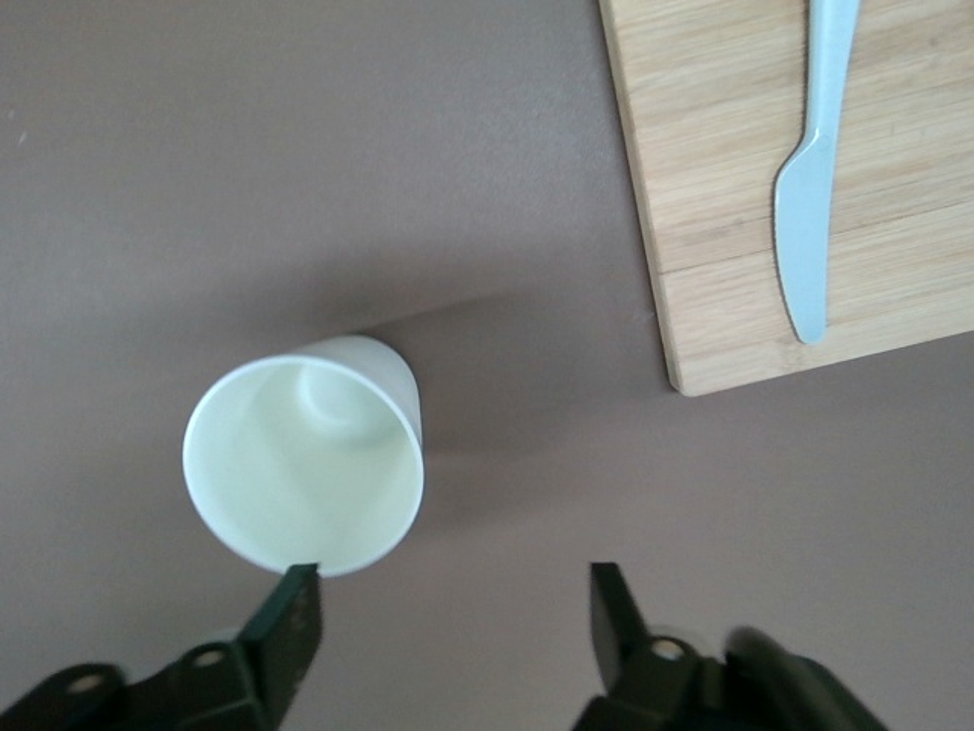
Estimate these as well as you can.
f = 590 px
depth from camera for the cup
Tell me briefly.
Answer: About 253 millimetres from the camera.
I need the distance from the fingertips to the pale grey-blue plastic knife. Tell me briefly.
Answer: Looks like 199 millimetres.
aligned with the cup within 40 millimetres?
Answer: Nope.
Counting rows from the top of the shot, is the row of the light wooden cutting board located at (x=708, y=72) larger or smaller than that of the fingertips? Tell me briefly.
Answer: The row number is smaller for the light wooden cutting board located at (x=708, y=72).
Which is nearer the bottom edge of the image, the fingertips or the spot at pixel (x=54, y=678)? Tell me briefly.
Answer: The spot at pixel (x=54, y=678) is closer to the bottom edge than the fingertips.
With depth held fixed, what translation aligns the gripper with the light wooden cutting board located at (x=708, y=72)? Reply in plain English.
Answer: 95 millimetres right and 165 millimetres up to line up with the light wooden cutting board.
